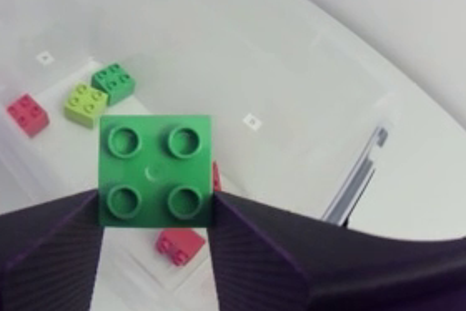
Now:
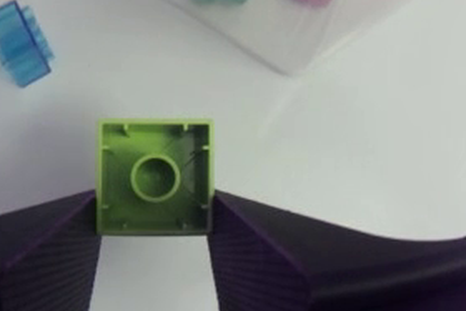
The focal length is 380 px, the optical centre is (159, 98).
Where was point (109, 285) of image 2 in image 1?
out of view
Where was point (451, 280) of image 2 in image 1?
on the gripper
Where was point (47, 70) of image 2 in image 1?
hidden
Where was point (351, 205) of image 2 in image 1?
out of view
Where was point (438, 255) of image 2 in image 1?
on the gripper
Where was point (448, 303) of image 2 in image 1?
on the gripper
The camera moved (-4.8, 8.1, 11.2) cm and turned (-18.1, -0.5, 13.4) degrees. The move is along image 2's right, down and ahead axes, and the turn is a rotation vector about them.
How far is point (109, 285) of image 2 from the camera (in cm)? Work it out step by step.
Same point in image 1: out of view, so can't triangulate
Depth by eye ~ 15.9 cm
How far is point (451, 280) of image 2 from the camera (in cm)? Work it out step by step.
Same point in image 1: it moves with the camera, so can't triangulate
Depth by eye ~ 3.6 cm
